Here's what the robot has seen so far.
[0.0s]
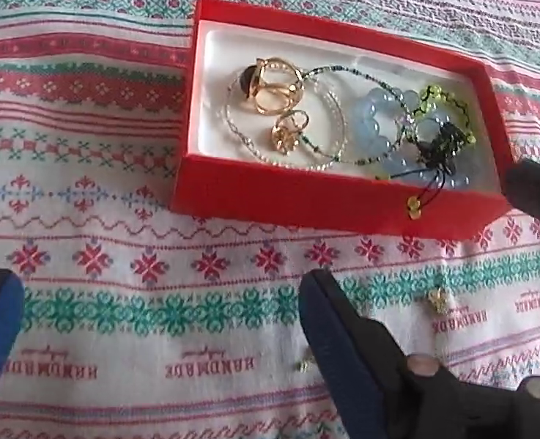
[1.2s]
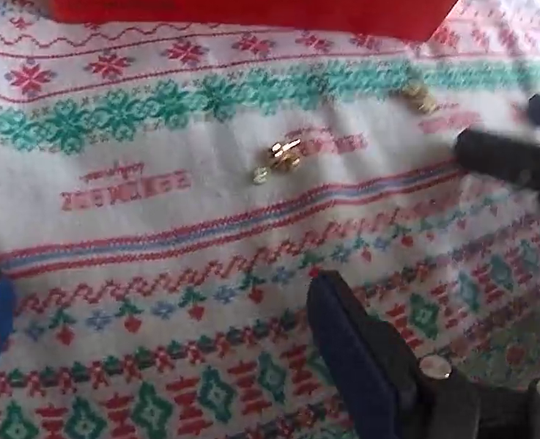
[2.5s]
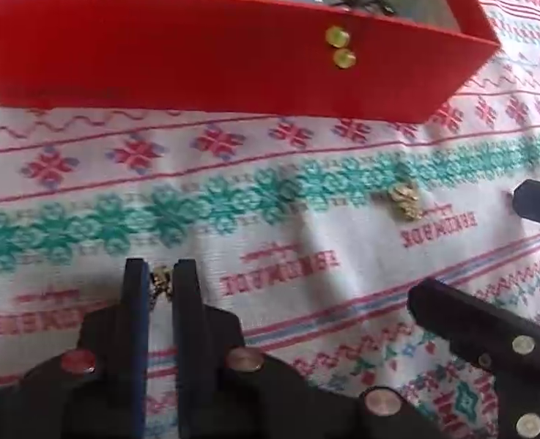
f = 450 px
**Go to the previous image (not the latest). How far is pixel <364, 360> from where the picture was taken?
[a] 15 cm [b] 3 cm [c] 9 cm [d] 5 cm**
[c] 9 cm

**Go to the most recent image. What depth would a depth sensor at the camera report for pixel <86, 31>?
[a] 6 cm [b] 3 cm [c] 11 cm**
[c] 11 cm

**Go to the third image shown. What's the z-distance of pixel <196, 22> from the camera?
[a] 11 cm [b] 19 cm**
[a] 11 cm

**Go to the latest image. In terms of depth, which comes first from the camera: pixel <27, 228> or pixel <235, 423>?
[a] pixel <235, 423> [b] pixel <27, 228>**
[a] pixel <235, 423>

